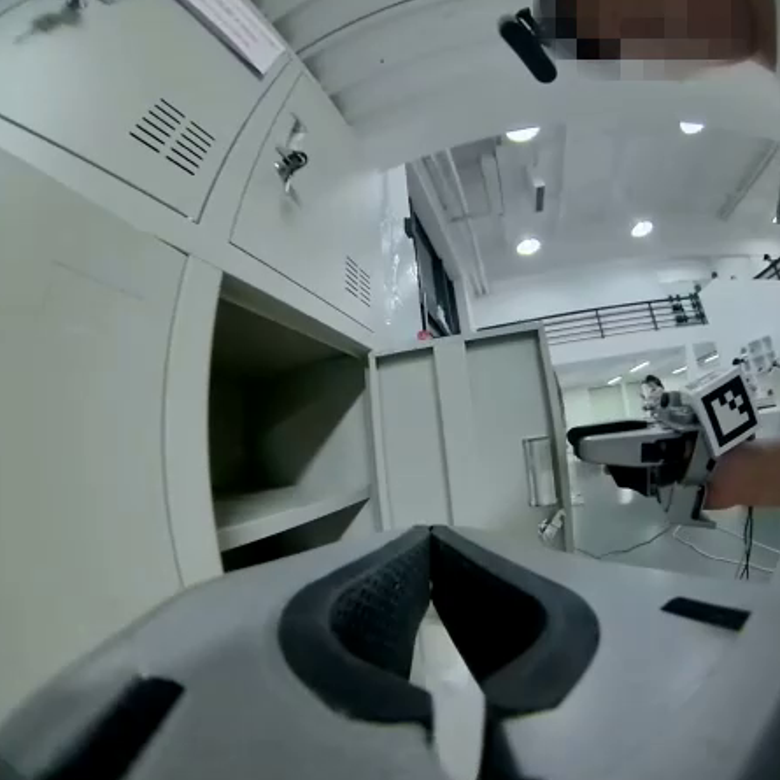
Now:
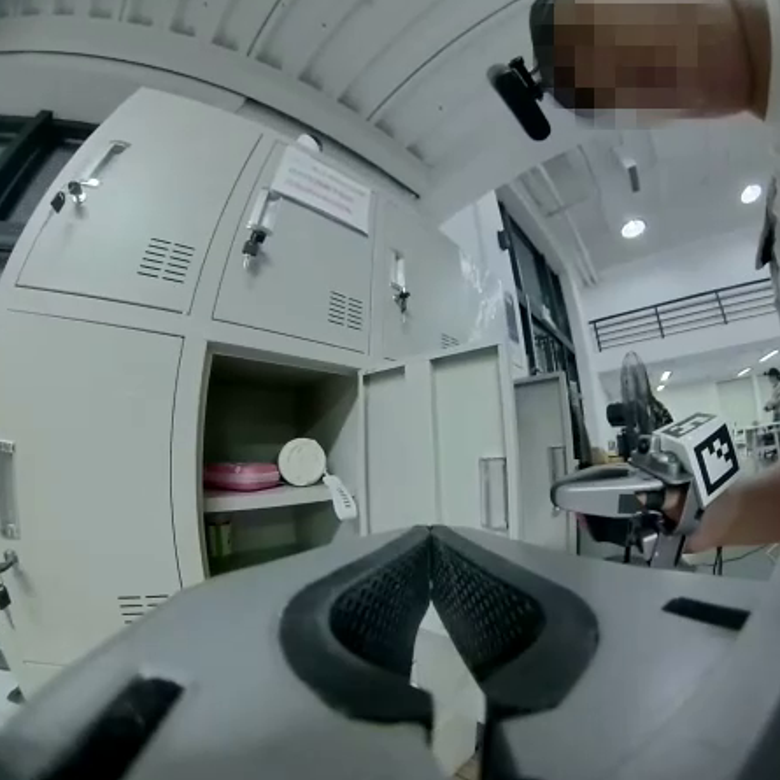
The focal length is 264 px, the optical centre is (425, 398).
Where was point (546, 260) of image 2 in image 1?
[443, 265]
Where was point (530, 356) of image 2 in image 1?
hidden
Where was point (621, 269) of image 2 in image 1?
[511, 283]
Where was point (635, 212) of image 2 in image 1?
[532, 232]
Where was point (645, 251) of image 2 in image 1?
[536, 269]
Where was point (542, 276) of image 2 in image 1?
[438, 279]
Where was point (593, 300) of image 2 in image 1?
[482, 309]
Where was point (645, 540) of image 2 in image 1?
moved
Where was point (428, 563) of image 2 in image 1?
on the gripper
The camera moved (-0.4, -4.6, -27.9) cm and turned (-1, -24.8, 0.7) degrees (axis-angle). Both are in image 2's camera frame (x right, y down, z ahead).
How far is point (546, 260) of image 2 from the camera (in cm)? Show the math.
In image 1: (443, 265)
Lens distortion: too large to triangulate
Depth by eye ≈ 478.1 cm
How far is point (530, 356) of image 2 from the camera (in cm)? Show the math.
In image 1: hidden, so can't triangulate
Depth by eye ≈ 302.8 cm
